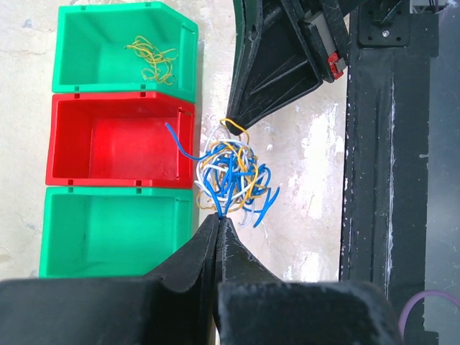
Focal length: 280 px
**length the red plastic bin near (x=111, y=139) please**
18.1 cm

